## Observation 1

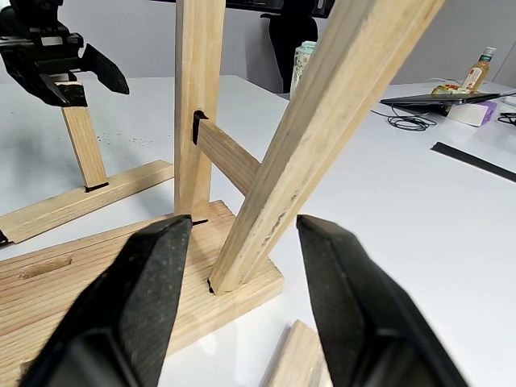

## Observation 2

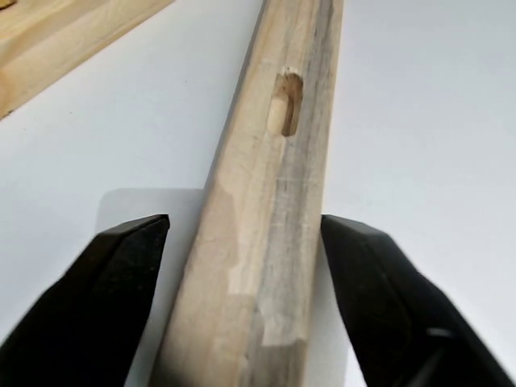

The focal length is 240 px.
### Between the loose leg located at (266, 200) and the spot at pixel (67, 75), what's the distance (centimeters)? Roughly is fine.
roughly 16cm

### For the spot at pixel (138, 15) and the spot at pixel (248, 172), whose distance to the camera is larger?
the spot at pixel (138, 15)

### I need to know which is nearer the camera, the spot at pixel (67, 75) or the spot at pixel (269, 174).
the spot at pixel (269, 174)

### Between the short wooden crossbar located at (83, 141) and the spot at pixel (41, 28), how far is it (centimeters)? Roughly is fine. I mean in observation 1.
roughly 11cm

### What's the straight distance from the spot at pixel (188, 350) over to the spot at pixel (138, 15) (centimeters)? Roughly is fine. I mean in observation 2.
roughly 21cm

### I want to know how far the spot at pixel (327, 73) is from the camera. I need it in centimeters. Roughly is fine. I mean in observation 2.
roughly 12cm

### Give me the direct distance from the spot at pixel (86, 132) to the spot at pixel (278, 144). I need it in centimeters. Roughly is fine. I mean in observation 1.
roughly 26cm

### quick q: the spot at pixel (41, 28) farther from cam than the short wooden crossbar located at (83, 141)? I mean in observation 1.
no

